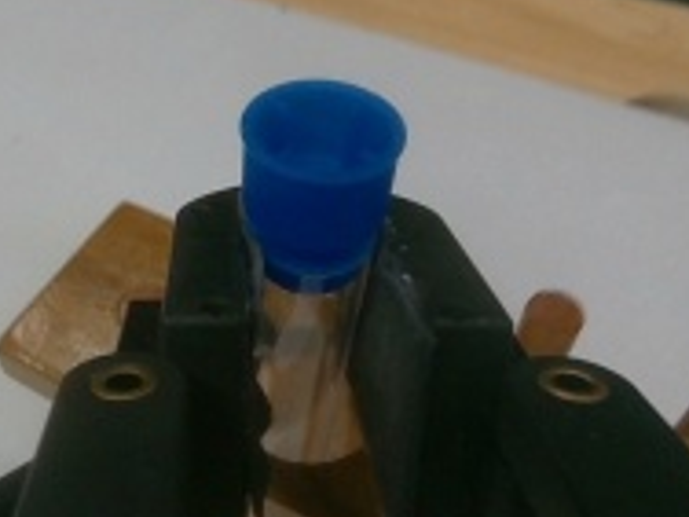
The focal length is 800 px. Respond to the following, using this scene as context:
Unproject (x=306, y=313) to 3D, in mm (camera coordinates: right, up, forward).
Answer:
(-4, -6, 88)

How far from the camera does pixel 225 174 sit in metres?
0.258

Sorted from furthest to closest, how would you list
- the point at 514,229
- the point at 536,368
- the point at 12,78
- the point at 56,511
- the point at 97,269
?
the point at 12,78 > the point at 514,229 > the point at 97,269 > the point at 536,368 > the point at 56,511

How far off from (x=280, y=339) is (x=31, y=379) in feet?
0.166

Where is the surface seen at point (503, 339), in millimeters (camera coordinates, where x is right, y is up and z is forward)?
(15, -7, 78)

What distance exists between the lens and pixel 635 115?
0.285m

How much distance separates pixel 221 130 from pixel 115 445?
0.719ft

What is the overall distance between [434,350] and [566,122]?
0.221 meters

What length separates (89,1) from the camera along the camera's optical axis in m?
0.314

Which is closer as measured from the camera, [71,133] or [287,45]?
[71,133]

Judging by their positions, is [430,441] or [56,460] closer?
[56,460]

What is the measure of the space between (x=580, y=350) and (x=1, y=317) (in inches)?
6.31

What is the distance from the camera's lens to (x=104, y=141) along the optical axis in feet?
0.868

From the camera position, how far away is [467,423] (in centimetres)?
7.9

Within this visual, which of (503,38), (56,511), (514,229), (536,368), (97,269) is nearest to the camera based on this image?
(56,511)

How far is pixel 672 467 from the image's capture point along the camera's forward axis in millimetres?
66

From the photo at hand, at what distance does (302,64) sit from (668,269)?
14.0cm

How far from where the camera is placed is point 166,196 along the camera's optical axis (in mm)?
251

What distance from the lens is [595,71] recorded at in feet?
1.077

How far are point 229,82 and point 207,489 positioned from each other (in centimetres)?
22.6

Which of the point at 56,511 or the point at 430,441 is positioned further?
the point at 430,441

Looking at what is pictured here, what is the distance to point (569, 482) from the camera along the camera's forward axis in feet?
0.207

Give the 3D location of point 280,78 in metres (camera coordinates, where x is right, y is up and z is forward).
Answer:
(-0.024, 0.066, 0.289)
